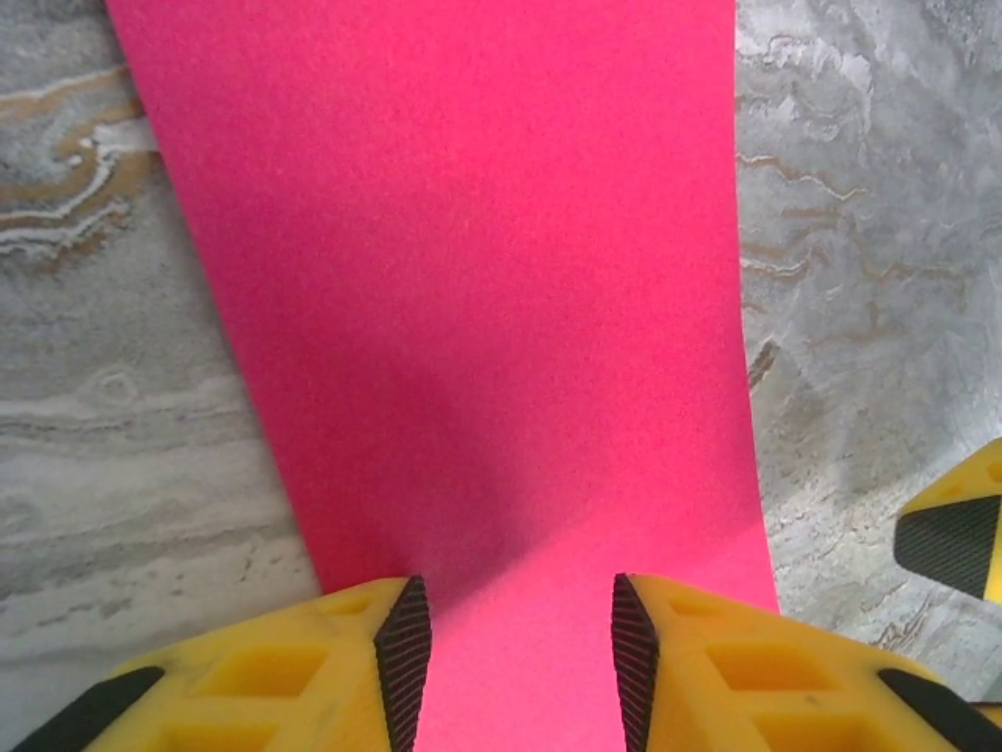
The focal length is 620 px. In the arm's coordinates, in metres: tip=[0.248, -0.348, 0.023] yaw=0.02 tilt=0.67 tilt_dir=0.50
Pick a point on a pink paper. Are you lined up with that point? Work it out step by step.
Pink paper: at (461, 207)
Spot straight below the gripper: (485, 584)
Gap right in the picture ≈ -0.005 m
Gap up in the picture ≈ 0.059 m
Picture right, in the arm's axes = (cos(yaw), sin(yaw)) = (cos(0.02), sin(0.02)) = (1.000, 0.020)
Picture up, in the arm's axes = (-sin(yaw), cos(yaw)) = (-0.020, 1.000)
Move = gap right × picture right + gap up × picture up = -0.005 × (1.000, 0.020) + 0.059 × (-0.020, 1.000) = (-0.006, 0.059) m
New position = tip + move = (0.248, -0.348) + (-0.006, 0.059) = (0.242, -0.289) m
Length of the move = √((-0.006)² + 0.059²) = 0.059 m
Lined up (within 0.02 m)? 0.059 ≥ 0.02, so no
